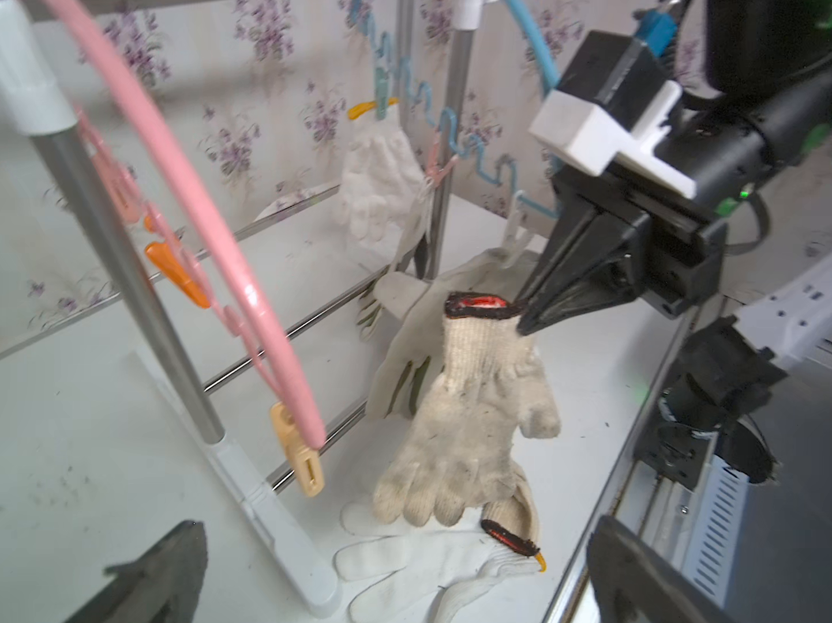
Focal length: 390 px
Is the canvas glove @ (x=449, y=472) on the gripper's right or left side? Tell me briefly.
From what I can see, right.

Along the approach direction, how far must the gripper still advance to reach the canvas glove @ (x=449, y=472)? A rough figure will do. Tell me briefly.
16 centimetres from the fingertips.

